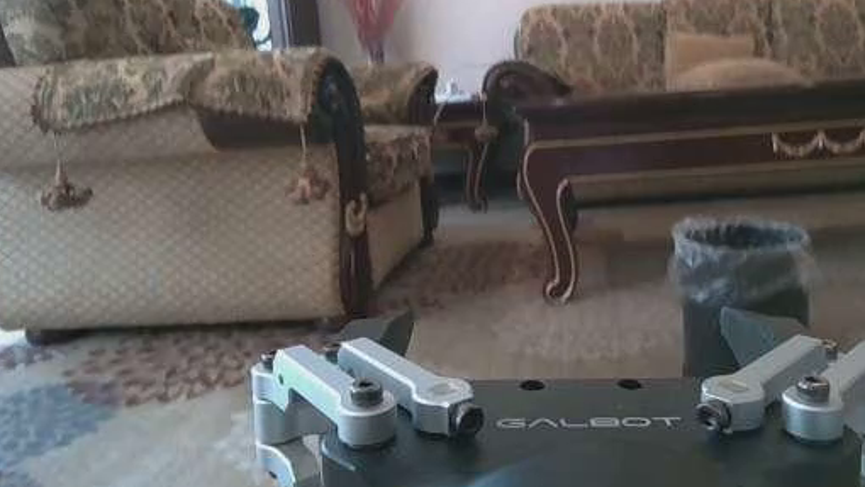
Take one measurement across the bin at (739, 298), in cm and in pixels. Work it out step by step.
True span ≈ 20.9 cm
Edges: (680, 298), (809, 298)
Apparent span = 809 − 680 = 129 px
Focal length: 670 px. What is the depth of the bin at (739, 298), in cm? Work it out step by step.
Depth = focal length × true span / apparent span = 670 × 20.9 / 129 = 108.6 cm
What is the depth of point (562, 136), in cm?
165.4
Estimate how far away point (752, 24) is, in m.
3.403
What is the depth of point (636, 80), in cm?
325.8
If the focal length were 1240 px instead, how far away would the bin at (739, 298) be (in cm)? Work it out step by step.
Depth = focal length × true span / apparent span = 1240 × 20.9 / 129 = 200.9 cm
